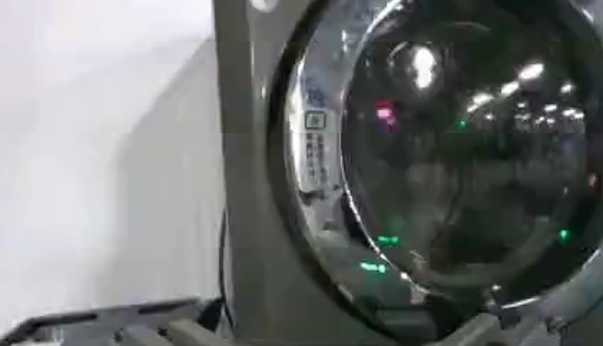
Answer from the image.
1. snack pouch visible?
No
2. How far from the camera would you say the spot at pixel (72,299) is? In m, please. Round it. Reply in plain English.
The distance from the camera to the spot at pixel (72,299) is 1.3 metres.
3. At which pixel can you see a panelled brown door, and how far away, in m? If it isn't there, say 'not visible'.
not visible
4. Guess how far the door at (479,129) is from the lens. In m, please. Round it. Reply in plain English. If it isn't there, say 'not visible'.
The range from the camera to the door at (479,129) is 0.6 metres.
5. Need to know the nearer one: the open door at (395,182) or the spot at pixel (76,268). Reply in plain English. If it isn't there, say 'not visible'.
not visible
